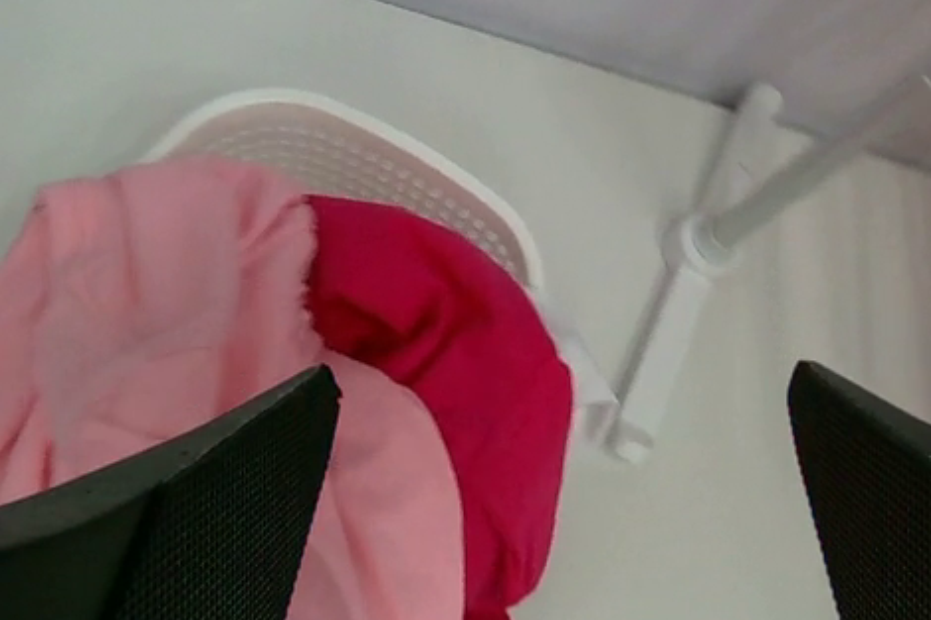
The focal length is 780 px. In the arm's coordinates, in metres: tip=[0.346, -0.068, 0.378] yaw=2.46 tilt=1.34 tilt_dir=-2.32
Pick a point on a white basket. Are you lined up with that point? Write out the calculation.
White basket: at (335, 151)
Where the gripper would land, going straight down: (415, 544)
Offset right in the picture ~ -0.065 m
Offset up in the picture ~ 0.247 m
Picture right, in the arm's axes = (cos(yaw), sin(yaw)) = (cos(2.46), sin(2.46)) = (-0.777, 0.630)
Picture up, in the arm's axes = (-sin(yaw), cos(yaw)) = (-0.630, -0.777)
Move = offset right * picture right + offset up * picture up = -0.065 * (-0.777, 0.630) + 0.247 * (-0.630, -0.777) = (-0.105, -0.233) m
Target = tip + move = (0.346, -0.068) + (-0.105, -0.233) = (0.241, -0.301) m
Distance to move = sqrt((-0.105)**2 + (-0.233)**2) = 0.256 m
Lined up (within 0.02 m)? 0.256 >= 0.02, so no
